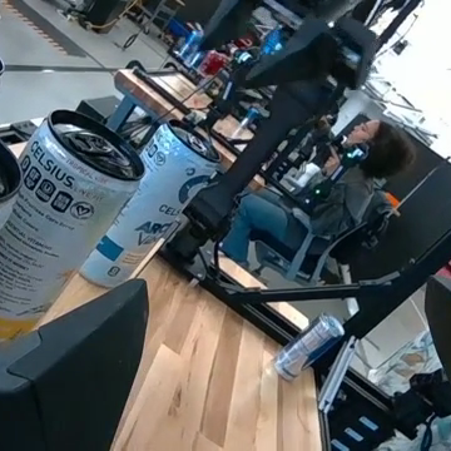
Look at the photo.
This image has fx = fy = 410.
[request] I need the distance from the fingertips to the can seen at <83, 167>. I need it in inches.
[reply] roughly 4.9 in
